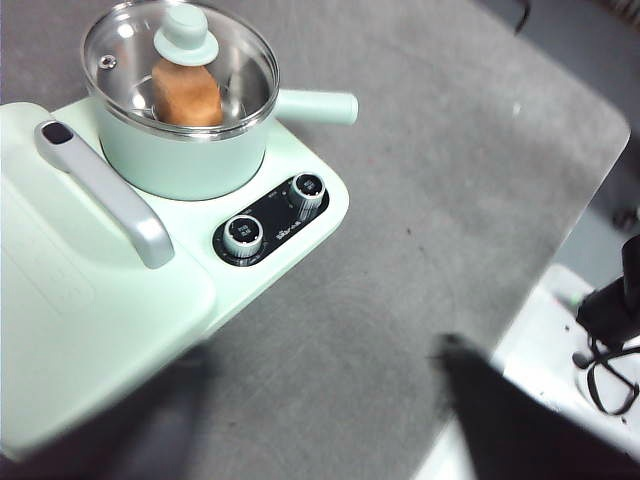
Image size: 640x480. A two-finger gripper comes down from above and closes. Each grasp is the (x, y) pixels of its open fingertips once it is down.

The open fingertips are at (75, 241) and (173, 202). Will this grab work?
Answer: Yes

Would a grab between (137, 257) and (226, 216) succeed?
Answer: No

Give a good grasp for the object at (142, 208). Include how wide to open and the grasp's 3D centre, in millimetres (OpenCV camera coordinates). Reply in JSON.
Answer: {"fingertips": [[70, 214], [133, 180]], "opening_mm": 53, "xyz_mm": [-173, -34, 353]}

